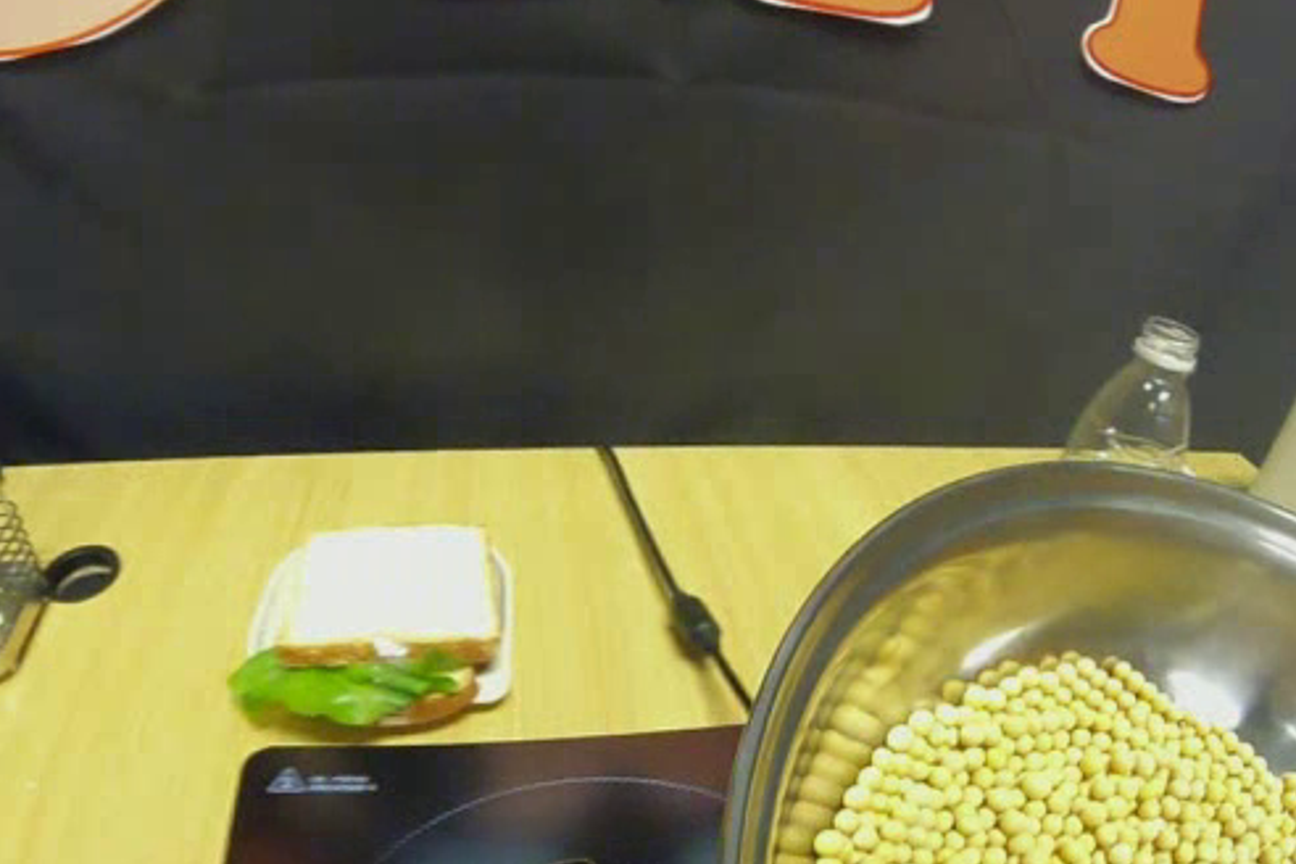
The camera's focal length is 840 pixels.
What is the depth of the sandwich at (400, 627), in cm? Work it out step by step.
Actual size ≈ 11.4 cm
Edge pixels: (270, 632), (502, 624)
Apparent size = sqrt((502 - 270)^2 + (632 - 624)^2) = 232 px
Distance = focal length * actual size / apparent size = 840 * 11.4 / 232 = 41.3 cm
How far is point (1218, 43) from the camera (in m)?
0.420
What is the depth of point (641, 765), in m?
0.336
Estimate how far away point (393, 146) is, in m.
0.471
